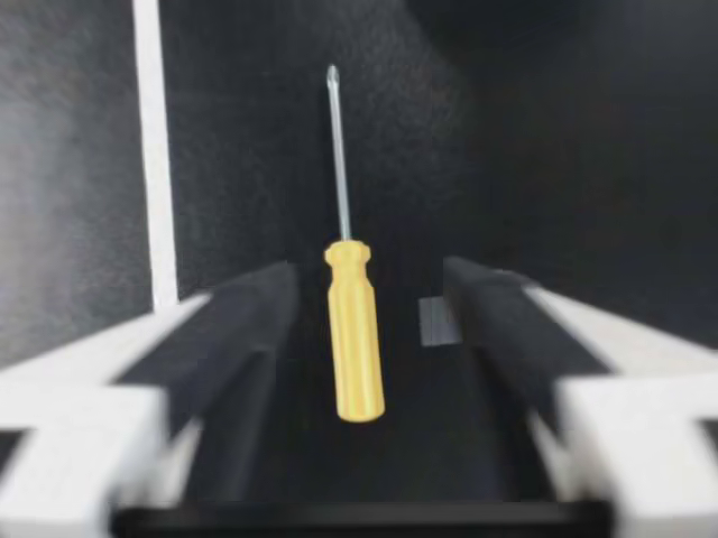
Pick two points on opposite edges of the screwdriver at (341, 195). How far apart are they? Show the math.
Actual size ≈ 14.1 cm
Edge pixels: (330, 65), (361, 421)
Apparent size = √((361 - 330)² + (421 - 65)²) = 357 px
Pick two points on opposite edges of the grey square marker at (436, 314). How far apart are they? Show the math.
Actual size ≈ 2.0 cm
Edge pixels: (435, 296), (440, 345)
Apparent size = √((440 - 435)² + (345 - 296)²) = 49 px
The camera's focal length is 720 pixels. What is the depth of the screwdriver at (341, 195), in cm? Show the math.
Depth = focal length × actual size / apparent size = 720 × 14.1 / 357 = 28.4 cm
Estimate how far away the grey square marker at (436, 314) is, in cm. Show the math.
Depth = focal length × actual size / apparent size = 720 × 2.0 / 49 = 29.4 cm
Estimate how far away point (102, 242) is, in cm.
27.5
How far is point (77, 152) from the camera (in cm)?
27.7
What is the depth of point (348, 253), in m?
0.273
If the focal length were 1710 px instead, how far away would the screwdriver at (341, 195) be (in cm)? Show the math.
Depth = focal length × actual size / apparent size = 1710 × 14.1 / 357 = 67.5 cm
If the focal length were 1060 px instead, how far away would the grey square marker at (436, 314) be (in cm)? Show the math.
Depth = focal length × actual size / apparent size = 1060 × 2.0 / 49 = 43.3 cm
